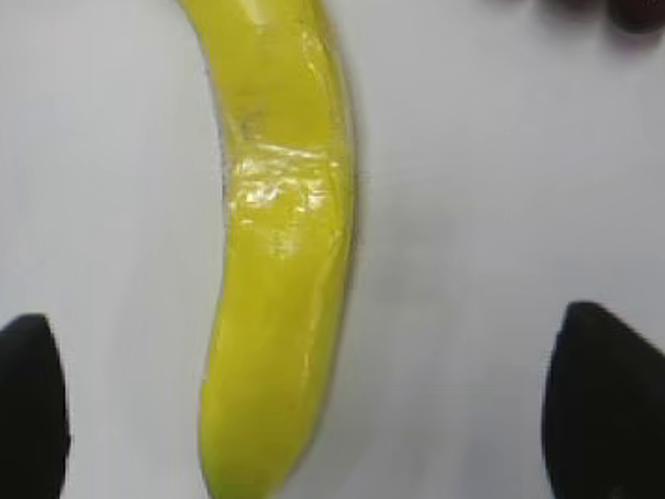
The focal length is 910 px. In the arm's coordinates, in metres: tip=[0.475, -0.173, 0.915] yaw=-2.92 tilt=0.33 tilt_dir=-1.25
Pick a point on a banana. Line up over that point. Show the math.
Banana: pixel (268, 156)
Where the gripper would land: (314, 261)
Gap right in the image: about -0.011 m
Gap up in the image: about 0.025 m
Image right, in the arm's axes = (cos(yaw), sin(yaw)) = (cos(-2.92), sin(-2.92)) = (-0.976, -0.220)
Image up, in the arm's axes = (-sin(yaw), cos(yaw)) = (0.220, -0.976)
Move = gap right * image right + gap up * image up = -0.011 * (-0.976, -0.220) + 0.025 * (0.220, -0.976) = (0.016, -0.022) m
New position = tip + move = (0.475, -0.173) + (0.016, -0.022) = (0.491, -0.195) m
Distance to move = sqrt(0.016^2 + (-0.022)^2) = 0.027 m
Lined up before the move (within 0.02 m)? 0.027 >= 0.02, so no
